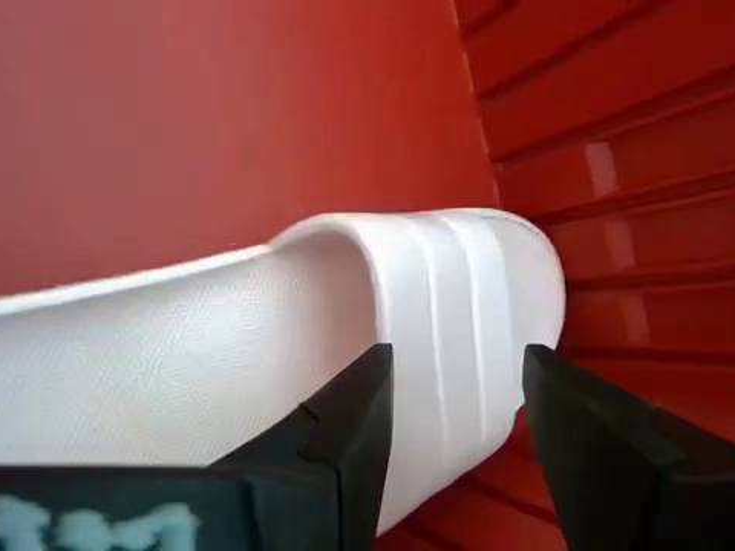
Between the spot at pixel (293, 242) and the spot at pixel (359, 42), which is nearer the lens?
Answer:
The spot at pixel (293, 242).
What's the depth of the spot at pixel (325, 25) in this frame? Give it in cm.
Answer:
19.9 cm.
Report the depth value at the spot at pixel (83, 101). Give it in cm.
Answer:
15.6 cm.
Depth estimate for the spot at pixel (473, 167), please. Give it in cm.
Answer:
22.9 cm.
Tell me the distance between the camera and the spot at pixel (118, 311). Give it in cm.
Answer:
14.7 cm.
What depth would a depth sensor at the camera report for the spot at pixel (349, 152)? Give it in cm.
Answer:
19.8 cm.
